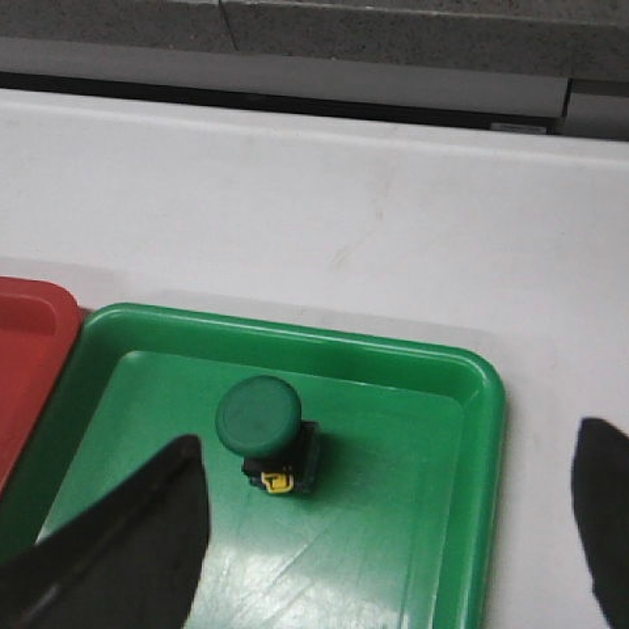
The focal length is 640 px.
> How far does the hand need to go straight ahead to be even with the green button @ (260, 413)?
0.151 metres
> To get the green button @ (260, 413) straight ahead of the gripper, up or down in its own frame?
down
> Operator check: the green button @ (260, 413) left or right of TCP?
left
